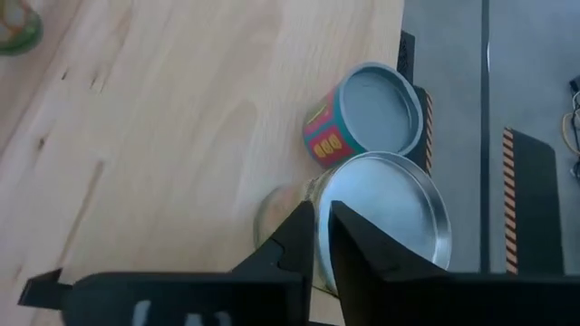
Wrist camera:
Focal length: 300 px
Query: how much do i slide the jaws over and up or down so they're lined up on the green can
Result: left 28.1 cm; up 8.4 cm
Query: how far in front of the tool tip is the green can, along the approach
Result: ~22.3 cm
